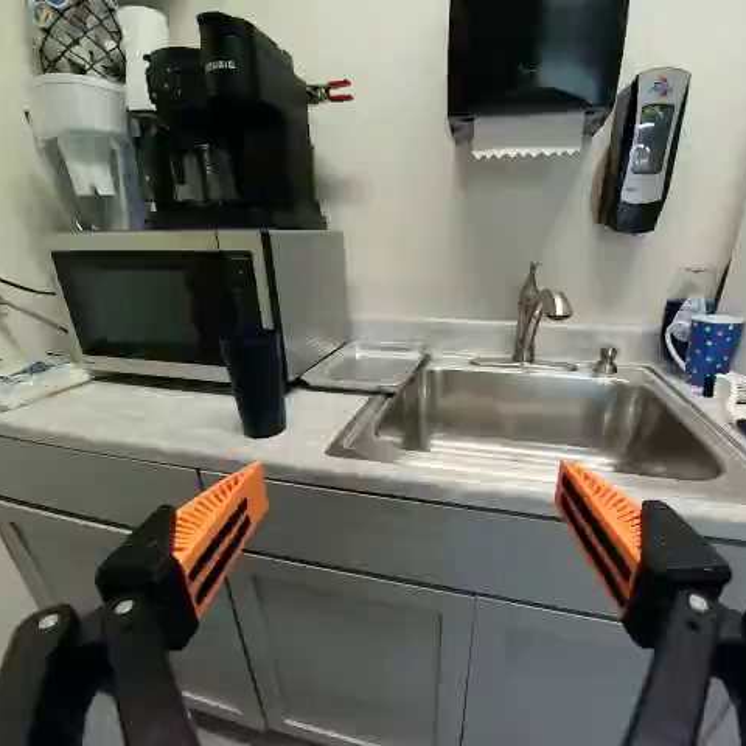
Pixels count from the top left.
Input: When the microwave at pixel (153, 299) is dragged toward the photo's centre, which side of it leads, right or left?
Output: right
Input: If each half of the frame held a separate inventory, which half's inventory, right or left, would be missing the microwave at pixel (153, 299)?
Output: right
